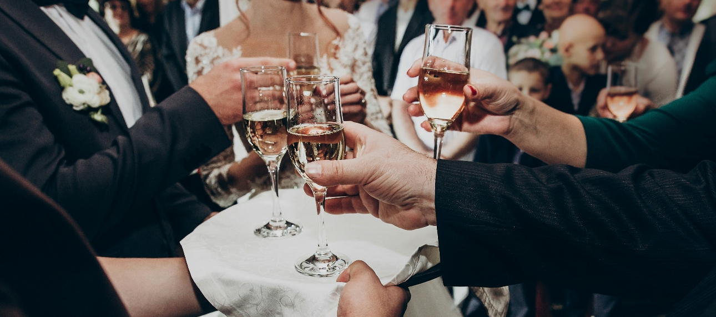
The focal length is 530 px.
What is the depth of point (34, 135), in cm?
62.5
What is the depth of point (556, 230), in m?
0.513
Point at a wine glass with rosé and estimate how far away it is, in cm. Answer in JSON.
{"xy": [444, 77], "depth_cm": 61.6}
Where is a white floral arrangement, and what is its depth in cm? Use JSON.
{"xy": [83, 88], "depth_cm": 66.7}
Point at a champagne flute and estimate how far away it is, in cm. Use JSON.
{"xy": [313, 147], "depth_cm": 49.8}
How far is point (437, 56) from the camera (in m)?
0.623
